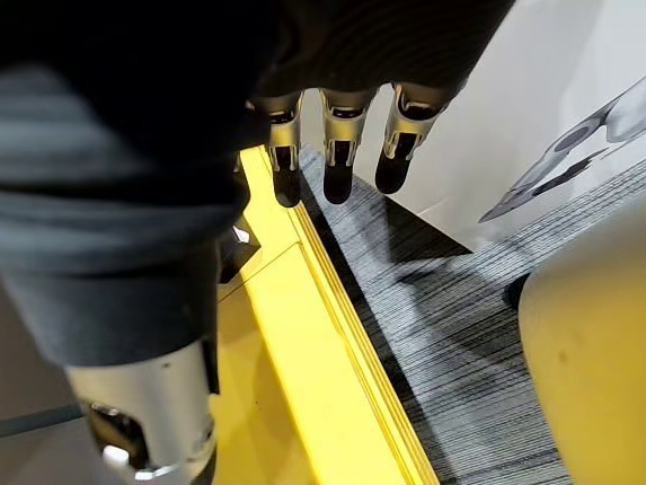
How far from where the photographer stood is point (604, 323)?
8.8 centimetres

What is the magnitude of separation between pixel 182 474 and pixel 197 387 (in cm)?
2.1

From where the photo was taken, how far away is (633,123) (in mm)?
265

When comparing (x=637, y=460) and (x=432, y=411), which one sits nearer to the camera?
(x=637, y=460)

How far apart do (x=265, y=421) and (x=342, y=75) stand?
445mm

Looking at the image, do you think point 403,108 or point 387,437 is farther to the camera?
point 387,437

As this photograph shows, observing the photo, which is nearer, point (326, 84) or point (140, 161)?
point (140, 161)

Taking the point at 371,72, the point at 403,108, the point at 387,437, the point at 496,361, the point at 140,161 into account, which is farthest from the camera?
the point at 496,361

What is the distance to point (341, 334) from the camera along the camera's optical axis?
1.221 ft

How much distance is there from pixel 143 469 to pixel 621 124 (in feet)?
1.129

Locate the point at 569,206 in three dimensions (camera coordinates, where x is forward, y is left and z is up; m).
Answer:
(0.488, -0.348, 0.050)

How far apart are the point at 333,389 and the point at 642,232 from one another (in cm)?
34.3

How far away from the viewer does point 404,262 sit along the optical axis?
0.589 meters

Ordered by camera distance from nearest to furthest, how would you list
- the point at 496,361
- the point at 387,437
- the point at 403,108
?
the point at 403,108, the point at 387,437, the point at 496,361

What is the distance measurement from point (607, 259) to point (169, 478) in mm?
118

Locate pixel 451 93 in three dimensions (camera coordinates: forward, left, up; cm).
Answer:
(8.2, -3.0, 3.5)

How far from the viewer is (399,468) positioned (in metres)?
0.338

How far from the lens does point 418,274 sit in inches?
22.62

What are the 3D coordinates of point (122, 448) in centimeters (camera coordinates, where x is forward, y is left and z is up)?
(6.1, 3.8, -3.9)

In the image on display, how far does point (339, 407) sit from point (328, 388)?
0.023 meters

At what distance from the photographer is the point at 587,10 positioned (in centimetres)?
13.0

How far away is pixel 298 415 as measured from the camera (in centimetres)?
39.2

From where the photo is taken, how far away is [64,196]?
4.3cm
